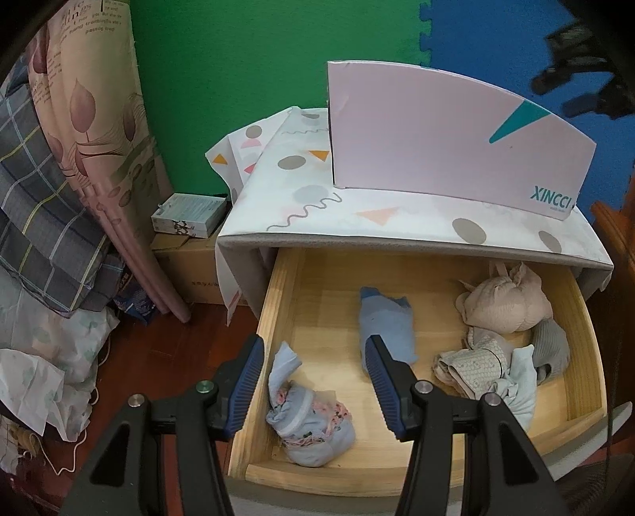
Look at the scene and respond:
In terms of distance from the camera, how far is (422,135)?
0.16 metres

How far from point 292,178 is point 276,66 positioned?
37.0 cm

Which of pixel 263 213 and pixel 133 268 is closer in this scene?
pixel 263 213

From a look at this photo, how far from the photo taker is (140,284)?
0.56 metres

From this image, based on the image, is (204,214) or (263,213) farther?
(204,214)

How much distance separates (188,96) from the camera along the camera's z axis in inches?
15.92

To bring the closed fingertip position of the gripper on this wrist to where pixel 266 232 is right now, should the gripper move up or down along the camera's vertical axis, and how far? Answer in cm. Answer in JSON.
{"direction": "up", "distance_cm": 6.6}

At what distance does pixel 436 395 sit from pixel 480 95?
0.20 meters

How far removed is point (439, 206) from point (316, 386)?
21.4 centimetres

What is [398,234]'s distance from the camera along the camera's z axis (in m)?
0.17

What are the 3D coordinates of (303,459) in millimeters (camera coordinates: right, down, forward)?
(-9, 161, 166)

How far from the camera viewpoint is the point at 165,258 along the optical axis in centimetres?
54.1

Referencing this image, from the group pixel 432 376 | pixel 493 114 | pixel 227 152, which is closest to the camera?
pixel 493 114

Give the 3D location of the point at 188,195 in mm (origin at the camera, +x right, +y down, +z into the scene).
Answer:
(-358, -223, 608)

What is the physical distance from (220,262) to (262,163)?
12.6 centimetres

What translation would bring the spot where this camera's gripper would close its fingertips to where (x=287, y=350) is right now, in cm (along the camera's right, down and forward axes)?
(-2.0, 2.5, 5.2)

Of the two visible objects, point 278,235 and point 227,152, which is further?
point 227,152

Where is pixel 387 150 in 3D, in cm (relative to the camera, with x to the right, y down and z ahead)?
(6.1, -10.1, 17.6)

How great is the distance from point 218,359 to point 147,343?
0.28 metres

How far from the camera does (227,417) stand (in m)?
0.06

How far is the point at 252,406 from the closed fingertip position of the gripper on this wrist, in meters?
0.09

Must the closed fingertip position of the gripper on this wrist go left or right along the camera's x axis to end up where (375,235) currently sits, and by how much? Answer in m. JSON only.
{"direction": "right", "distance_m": 0.045}

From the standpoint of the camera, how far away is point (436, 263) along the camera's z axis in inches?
12.75

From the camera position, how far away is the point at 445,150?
16.3 centimetres

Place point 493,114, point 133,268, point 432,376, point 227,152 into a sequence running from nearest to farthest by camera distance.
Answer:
point 493,114 → point 432,376 → point 227,152 → point 133,268

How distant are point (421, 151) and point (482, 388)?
22.5 centimetres

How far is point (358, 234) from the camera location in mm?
172
